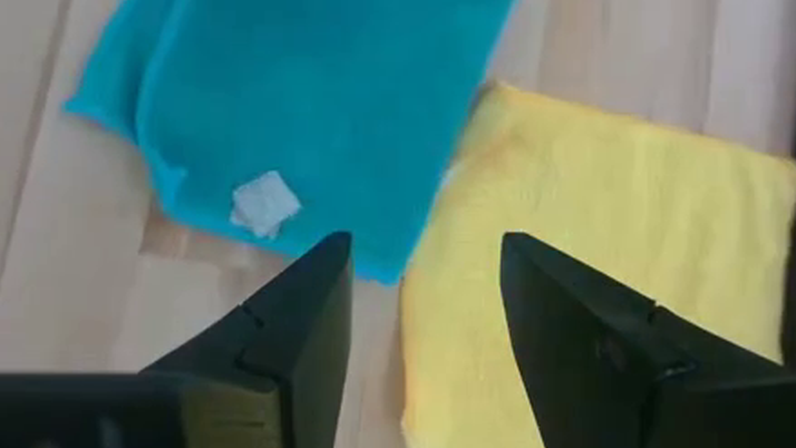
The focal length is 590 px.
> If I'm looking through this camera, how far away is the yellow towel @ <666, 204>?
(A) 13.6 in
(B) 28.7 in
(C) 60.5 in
(A) 13.6 in
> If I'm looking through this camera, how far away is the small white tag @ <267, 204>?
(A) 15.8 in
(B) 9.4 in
(B) 9.4 in
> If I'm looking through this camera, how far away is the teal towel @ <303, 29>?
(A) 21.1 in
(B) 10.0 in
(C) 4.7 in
(B) 10.0 in
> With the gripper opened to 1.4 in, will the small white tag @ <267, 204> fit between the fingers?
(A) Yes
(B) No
(A) Yes
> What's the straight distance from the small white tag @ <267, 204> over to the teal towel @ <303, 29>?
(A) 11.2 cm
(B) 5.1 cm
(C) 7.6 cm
(C) 7.6 cm
